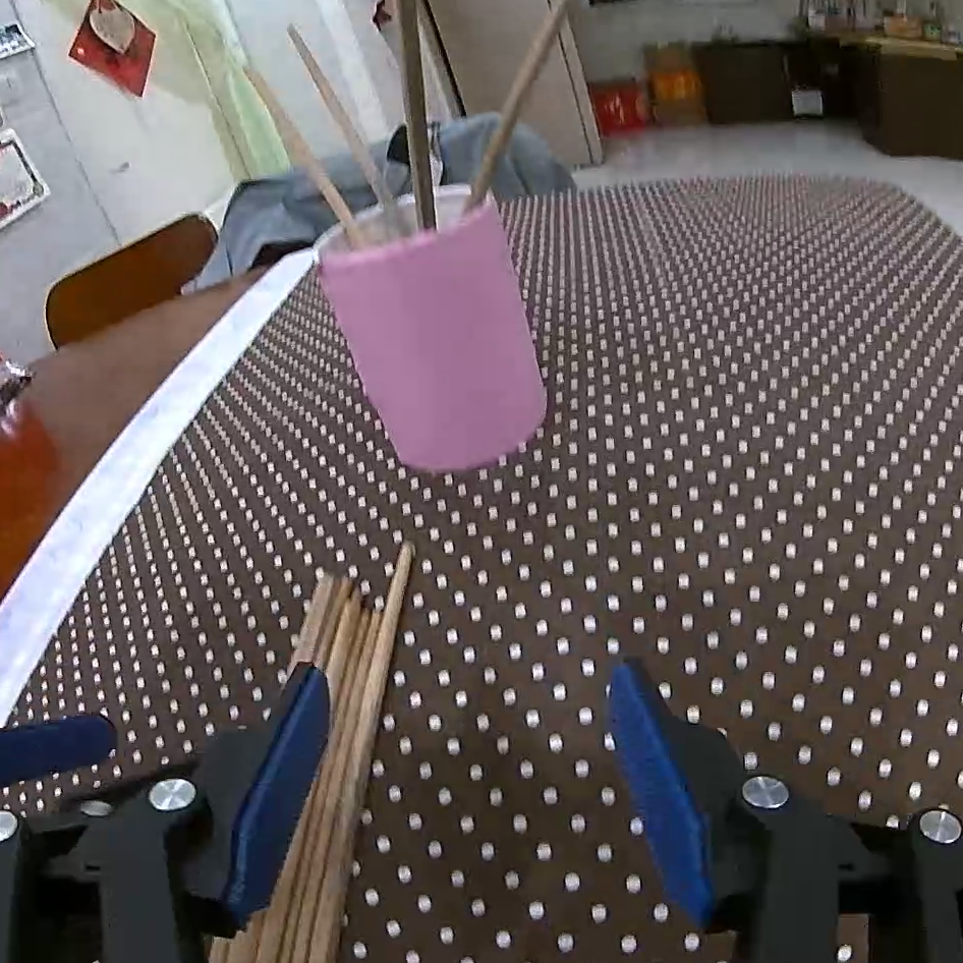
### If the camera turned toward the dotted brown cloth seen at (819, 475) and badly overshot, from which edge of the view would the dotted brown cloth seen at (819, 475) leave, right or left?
left

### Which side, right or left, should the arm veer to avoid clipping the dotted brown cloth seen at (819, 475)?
left

